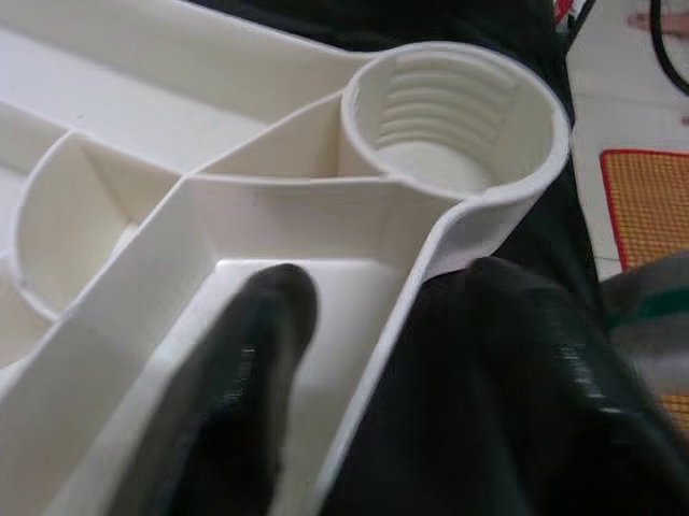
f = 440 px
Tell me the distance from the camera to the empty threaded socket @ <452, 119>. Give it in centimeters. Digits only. 14.3
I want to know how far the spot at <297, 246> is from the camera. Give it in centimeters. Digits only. 11.9
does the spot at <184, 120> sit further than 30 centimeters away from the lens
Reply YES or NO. NO.
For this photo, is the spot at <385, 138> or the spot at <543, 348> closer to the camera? spot at <543, 348>
